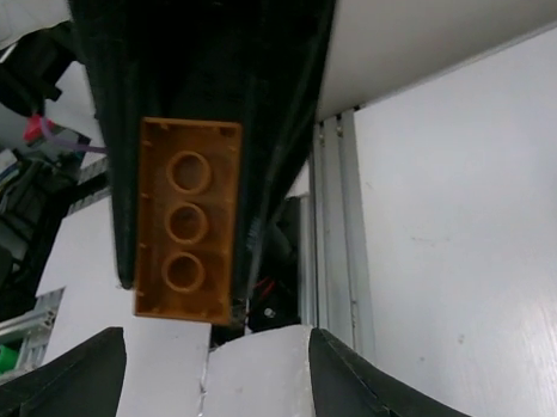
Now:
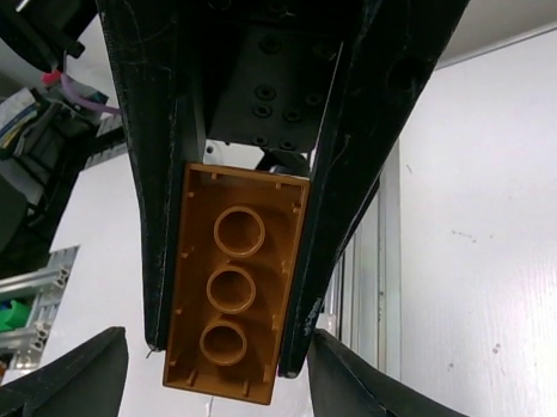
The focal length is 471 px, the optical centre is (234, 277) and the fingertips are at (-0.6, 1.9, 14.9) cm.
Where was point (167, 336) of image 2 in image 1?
[135, 267]
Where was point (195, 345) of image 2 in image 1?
[160, 277]
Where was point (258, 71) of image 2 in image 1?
[203, 64]
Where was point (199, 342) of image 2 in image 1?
[162, 273]
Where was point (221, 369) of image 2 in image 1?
[188, 300]
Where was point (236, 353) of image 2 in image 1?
[194, 279]
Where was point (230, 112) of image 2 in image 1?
[184, 101]
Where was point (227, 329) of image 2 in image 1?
[185, 258]
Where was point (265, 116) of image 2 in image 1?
[211, 98]
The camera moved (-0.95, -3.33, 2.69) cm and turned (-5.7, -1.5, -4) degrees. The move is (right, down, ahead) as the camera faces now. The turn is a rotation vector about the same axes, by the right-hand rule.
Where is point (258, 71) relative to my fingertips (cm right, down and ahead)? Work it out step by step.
In image 1: (203, 64)
Lens distortion: small
With the camera's turn undone = (203, 64) rotated by (5.7, 1.5, 4) degrees = (231, 4)
Disparity in y = 4 - 71 = -67 px
Pixels from centre = 4 - 277 = -273 px
Depth = (focal length · move down - pixels from centre · move ahead) / disparity = (471 · (-3.33) - (-273) · 2.69) / (-67) = (-1568.43 - (-734.37)) / (-67) = -834.06 / (-67) = 12.4 cm
Right of the camera = (x - centre x) · depth / focal length = (258 - 234) · 12.4 / 471 = 0.6 cm
Down from the camera = (y - centre y) · depth / focal length = (71 - 277) · 12.4 / 471 = -5.4 cm
From the fingertips = (right, down, depth) - fingertips = (0.6, -5.4, 12.4) - (-0.6, 1.9, 14.9) = (1.2, -7.3, -2.5) cm
Between the fingers? no
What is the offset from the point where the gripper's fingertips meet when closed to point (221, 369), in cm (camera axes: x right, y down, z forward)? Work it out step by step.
In image 1: (188, 300)
Lens distortion: small
With the camera's turn undone = (188, 300) rotated by (5.7, 1.5, 4) degrees = (201, 250)
Disparity in y = 250 - 369 = -119 px
Pixels from centre = 250 - 277 = -27 px
Depth = (focal length · move down - pixels from centre · move ahead) / disparity = (471 · (-3.33) - (-27) · 2.69) / (-119) = (-1568.43 - (-72.63)) / (-119) = -1495.8 / (-119) = 12.6 cm
Right of the camera = (x - centre x) · depth / focal length = (221 - 234) · 12.6 / 471 = -0.3 cm
Down from the camera = (y - centre y) · depth / focal length = (369 - 277) · 12.6 / 471 = 2.5 cm
From the fingertips = (right, down, depth) - fingertips = (-0.3, 2.5, 12.6) - (-0.6, 1.9, 14.9) = (0.3, 0.6, -2.3) cm
Between the fingers? maybe
